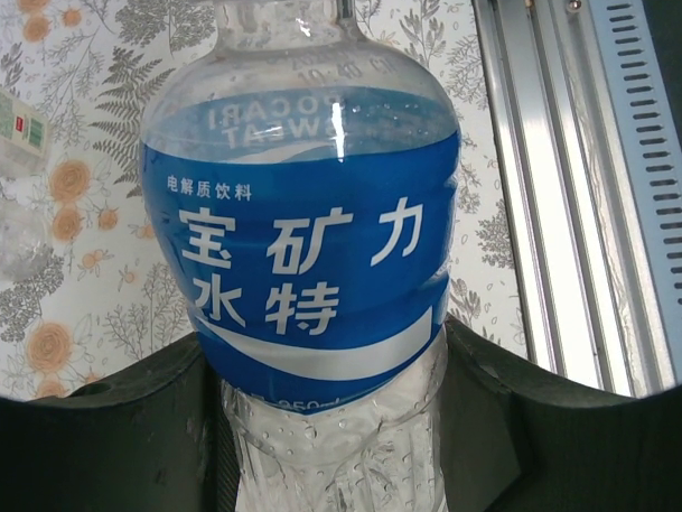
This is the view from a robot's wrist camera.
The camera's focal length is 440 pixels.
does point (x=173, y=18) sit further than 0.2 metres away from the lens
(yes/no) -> Yes.
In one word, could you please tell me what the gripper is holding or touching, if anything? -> Bottle
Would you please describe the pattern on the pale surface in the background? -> It has a printed pattern of orange flowers and grey leaves and ferns.
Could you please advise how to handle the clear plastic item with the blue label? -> Please grip it gently, as its thin plastic could dent if squeezed too hard.
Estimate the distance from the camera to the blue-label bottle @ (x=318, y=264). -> 0.065 metres.
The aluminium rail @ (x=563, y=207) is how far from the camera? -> 0.332 metres.
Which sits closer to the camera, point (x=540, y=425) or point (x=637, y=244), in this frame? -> Point (x=540, y=425).
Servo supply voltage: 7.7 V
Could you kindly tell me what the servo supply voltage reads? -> It reads 7.7 V.
